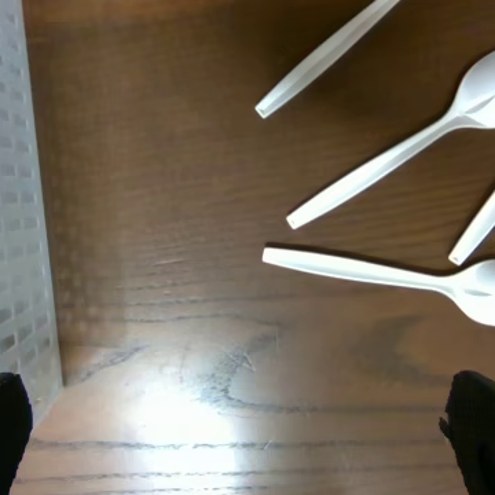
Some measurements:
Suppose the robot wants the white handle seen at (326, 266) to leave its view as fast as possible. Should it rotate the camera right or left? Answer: Left.
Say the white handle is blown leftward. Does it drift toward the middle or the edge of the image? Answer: The middle.
